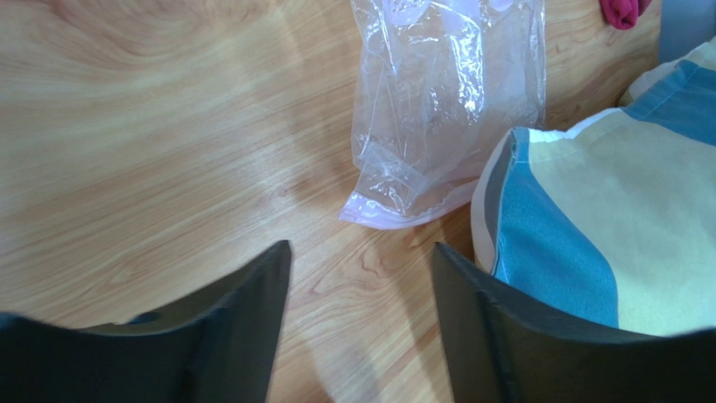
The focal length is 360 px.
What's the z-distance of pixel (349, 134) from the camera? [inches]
Roughly 8.9 in.

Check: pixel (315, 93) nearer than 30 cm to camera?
Yes.

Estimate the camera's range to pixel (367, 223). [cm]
24.3 cm.

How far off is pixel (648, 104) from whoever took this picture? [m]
Approximately 0.356 m.

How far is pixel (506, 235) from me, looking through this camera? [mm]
205 mm, roughly.

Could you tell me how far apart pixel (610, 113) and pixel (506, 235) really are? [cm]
My estimate is 20.5 cm.

